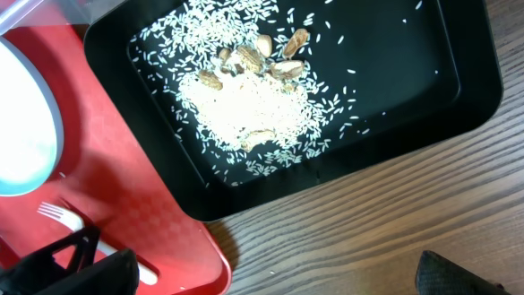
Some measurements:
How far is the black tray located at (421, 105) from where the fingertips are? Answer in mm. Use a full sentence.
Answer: Distance from the claw tips to the black tray located at (421, 105) is estimated at 206 mm.
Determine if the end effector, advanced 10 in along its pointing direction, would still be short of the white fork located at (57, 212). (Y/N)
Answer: N.
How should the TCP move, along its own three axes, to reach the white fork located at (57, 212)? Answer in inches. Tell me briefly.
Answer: It's 10.2 in left, 5.1 in down and 8.1 in forward.
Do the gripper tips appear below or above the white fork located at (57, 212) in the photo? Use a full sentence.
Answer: The gripper tips appear below the white fork located at (57, 212) in the photo.
